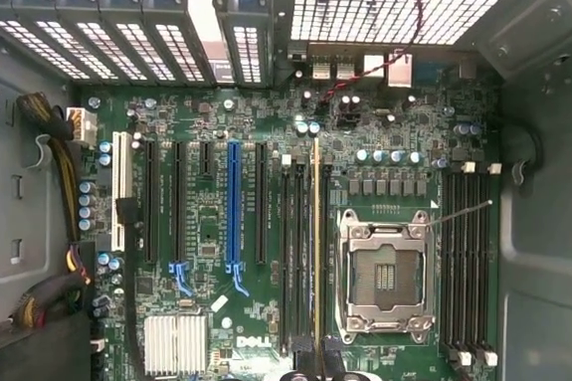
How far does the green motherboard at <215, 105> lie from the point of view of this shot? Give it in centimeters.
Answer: Depth: 29.7 cm.
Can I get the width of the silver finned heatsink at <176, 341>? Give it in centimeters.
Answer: The silver finned heatsink at <176, 341>: about 4.6 cm.
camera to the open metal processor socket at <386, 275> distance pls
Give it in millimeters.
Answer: Close to 300 mm.
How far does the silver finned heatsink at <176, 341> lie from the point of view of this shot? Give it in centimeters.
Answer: It's about 28.8 cm away.
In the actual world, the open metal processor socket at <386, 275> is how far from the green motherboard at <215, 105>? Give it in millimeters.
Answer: About 183 mm, straight-line.
